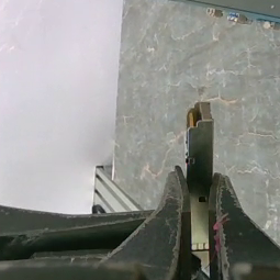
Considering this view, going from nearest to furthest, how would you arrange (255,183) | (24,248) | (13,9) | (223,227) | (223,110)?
1. (223,227)
2. (24,248)
3. (255,183)
4. (223,110)
5. (13,9)

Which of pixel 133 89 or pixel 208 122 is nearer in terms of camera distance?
pixel 208 122

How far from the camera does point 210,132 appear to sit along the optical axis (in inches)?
5.06

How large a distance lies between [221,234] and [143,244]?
0.017 m

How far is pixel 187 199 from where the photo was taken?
11.7 centimetres

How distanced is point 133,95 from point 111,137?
0.626 ft

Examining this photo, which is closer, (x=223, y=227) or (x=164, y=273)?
(x=164, y=273)

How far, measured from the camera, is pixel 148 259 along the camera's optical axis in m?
0.080

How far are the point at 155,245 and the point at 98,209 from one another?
74.8 centimetres

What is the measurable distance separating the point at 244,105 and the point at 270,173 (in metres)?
0.071

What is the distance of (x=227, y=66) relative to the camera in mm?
411

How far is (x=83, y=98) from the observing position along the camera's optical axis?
79.1cm

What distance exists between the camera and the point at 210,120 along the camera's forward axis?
0.418 feet

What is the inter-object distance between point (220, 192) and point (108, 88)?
69.4cm

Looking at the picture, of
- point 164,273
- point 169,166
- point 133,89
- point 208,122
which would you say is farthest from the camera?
point 133,89

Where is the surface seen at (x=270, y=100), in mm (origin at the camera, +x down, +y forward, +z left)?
(-33, 351, -111)

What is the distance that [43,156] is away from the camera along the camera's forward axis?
31.33 inches

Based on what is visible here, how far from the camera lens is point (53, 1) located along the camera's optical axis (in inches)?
28.84

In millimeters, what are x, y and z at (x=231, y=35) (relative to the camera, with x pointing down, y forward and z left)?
(-101, 406, -89)

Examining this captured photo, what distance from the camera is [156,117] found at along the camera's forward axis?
574 millimetres

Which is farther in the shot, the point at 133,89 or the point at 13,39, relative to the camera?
the point at 13,39

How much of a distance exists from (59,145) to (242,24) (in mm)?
488

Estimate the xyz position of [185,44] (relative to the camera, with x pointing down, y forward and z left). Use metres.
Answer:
(-0.112, 0.497, -0.053)
